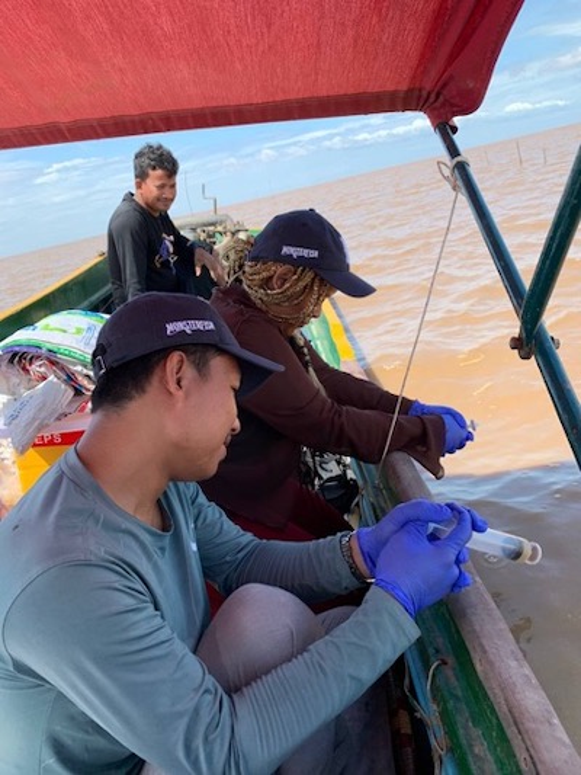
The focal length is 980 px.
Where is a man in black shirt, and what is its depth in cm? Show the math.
Position in the image: (156, 237)
Edges: (140, 149), (166, 290)
Size in pixels = sqrt((166 - 140)^2 + (290 - 149)^2) = 143 px
Actual size: about 56.3 cm
Distance = focal length * actual size / size in pixels = 980 * 56.3 / 143 = 385.8 cm
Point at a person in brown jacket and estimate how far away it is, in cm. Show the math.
Position in the image: (308, 387)
Edges: (288, 213), (323, 535)
Size in pixels = sqrt((323 - 288)^2 + (535 - 213)^2) = 324 px
Actual size: about 74.8 cm
Distance = focal length * actual size / size in pixels = 980 * 74.8 / 324 = 226.2 cm
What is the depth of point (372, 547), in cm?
195.0
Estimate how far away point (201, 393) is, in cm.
163.6
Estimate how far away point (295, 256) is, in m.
2.179
